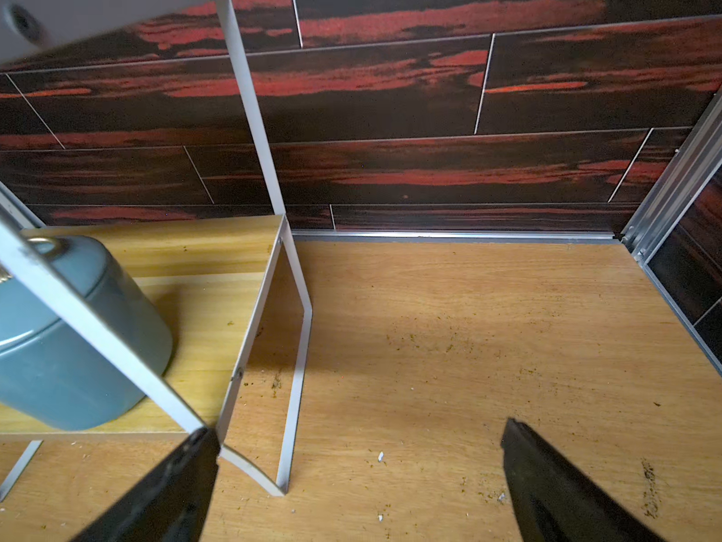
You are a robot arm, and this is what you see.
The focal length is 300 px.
What's the straight-line gap from fingertip to the blue canister near (12, 339) (centimetres)? Reply in plain English.
Answer:
approx 14.9 centimetres
in gripper-cam coordinates, is the shelf leg near (30, 450) an up move or a down move? Reply in plain English.
Answer:
Down, in its own frame.
In this wrist-cam shot, is the shelf leg near (30, 450) right of the fingers? Reply YES or NO.
Answer:
NO.
